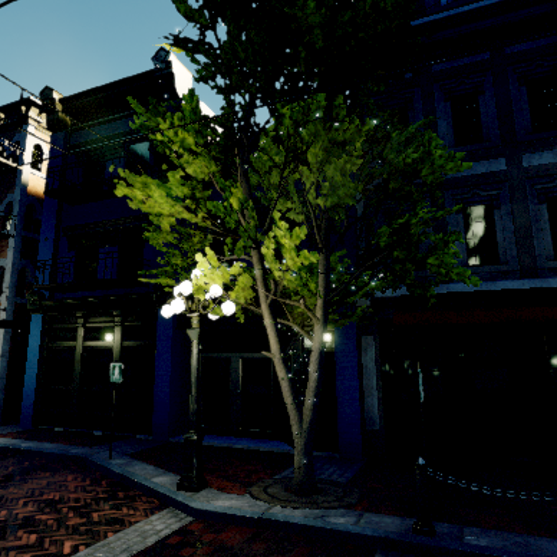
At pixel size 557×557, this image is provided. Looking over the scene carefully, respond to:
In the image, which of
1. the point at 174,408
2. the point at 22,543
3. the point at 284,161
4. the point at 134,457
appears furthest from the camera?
the point at 174,408

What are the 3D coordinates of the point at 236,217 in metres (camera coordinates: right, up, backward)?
(-0.69, 0.96, -7.05)

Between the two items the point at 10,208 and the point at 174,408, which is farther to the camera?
the point at 10,208

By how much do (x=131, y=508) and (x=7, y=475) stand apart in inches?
137

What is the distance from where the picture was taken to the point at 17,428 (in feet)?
44.8

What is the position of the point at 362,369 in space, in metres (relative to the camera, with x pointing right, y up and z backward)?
(1.86, -2.06, -10.91)

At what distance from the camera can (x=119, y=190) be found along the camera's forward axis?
809 cm

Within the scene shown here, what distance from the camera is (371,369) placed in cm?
1090

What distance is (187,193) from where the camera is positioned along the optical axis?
7744 mm

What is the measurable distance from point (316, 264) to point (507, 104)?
606cm

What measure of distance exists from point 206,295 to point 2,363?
1081 cm

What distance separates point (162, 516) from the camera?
6.75m

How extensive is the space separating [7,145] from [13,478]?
12.2 meters

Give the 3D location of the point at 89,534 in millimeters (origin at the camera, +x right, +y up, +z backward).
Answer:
(-2487, -3320, -5965)

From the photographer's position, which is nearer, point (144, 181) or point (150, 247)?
point (144, 181)

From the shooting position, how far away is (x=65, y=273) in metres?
14.5

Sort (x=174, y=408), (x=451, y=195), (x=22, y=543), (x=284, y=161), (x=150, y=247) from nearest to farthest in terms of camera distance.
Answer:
(x=22, y=543) < (x=284, y=161) < (x=451, y=195) < (x=174, y=408) < (x=150, y=247)

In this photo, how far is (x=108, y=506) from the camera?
7.14m

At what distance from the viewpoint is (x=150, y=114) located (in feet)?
28.2

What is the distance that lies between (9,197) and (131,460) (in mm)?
11996

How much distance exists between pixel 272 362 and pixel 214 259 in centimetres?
520

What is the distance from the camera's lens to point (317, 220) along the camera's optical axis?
28.4 ft
